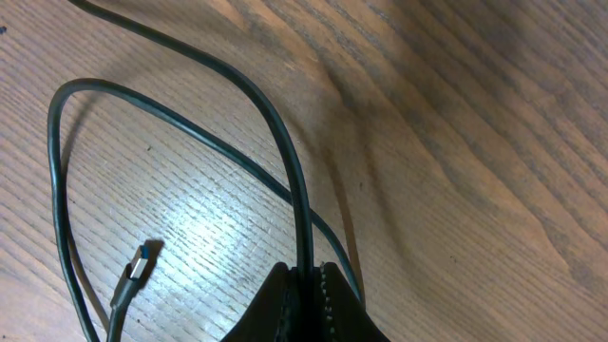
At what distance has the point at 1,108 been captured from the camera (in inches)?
6.23

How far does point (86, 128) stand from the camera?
6.29 inches

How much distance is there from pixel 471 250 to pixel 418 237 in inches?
1.23

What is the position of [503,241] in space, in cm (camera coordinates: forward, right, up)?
(16.9, 10.9, -3.9)

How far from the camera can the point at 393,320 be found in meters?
0.174

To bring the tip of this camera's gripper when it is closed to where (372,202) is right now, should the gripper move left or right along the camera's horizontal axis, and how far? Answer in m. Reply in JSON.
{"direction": "right", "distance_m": 0.036}

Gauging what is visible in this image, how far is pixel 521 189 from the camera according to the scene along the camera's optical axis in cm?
16.6

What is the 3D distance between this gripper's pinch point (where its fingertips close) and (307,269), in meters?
0.012

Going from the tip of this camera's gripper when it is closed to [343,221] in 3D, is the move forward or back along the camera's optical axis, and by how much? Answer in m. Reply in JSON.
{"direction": "forward", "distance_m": 0.072}

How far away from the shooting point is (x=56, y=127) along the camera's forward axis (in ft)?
0.521

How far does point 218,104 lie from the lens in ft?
0.523

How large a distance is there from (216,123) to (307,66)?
5.5 cm

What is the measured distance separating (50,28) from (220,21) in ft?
0.282

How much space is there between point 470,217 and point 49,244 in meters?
0.230

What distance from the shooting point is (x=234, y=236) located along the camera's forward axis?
0.167m

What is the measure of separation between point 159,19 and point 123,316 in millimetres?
162

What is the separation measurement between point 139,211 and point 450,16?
0.630 feet

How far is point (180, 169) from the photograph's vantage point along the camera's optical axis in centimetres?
16.3

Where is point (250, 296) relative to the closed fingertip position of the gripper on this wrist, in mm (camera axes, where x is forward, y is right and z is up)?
(76, -31, -36)

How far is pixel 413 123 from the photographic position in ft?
0.530

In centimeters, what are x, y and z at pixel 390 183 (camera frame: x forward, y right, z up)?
(16.5, 4.5, -0.6)

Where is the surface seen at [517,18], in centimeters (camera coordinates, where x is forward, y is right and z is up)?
(15.6, 10.8, 7.8)
